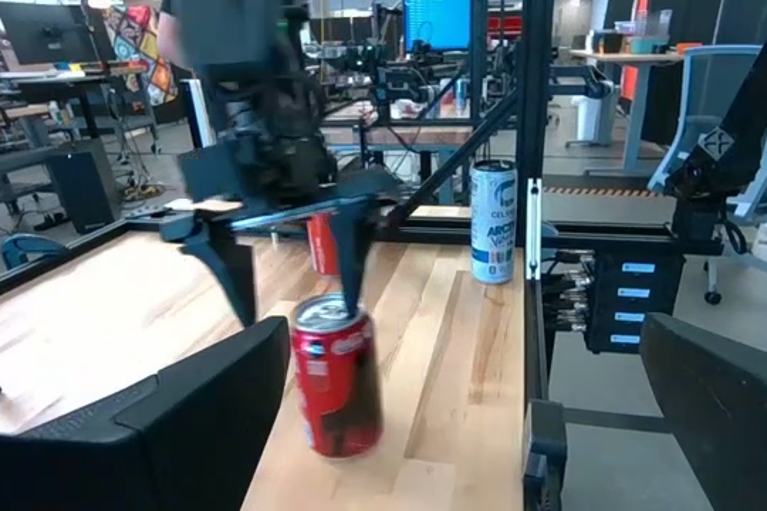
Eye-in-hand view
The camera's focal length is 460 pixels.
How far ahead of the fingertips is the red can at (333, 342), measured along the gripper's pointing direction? roughly 189 mm
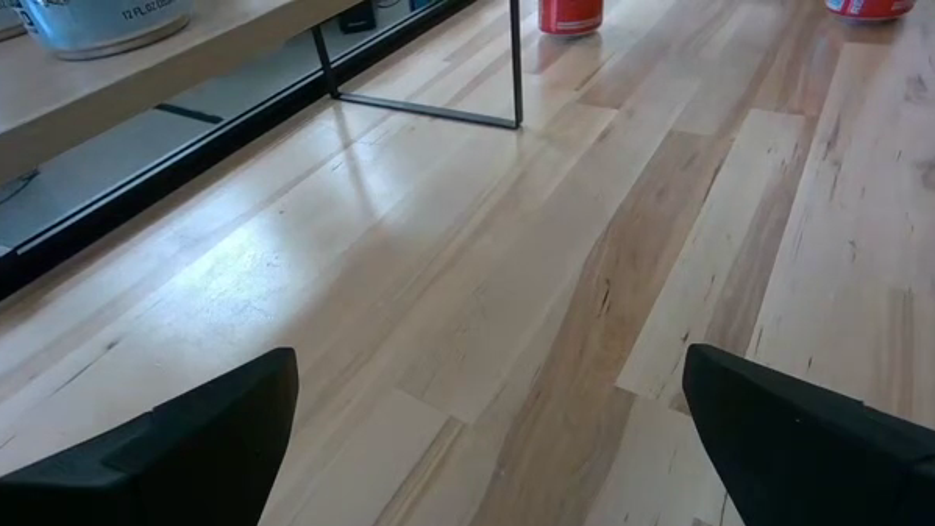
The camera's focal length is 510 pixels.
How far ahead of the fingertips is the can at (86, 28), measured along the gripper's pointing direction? roughly 93 mm
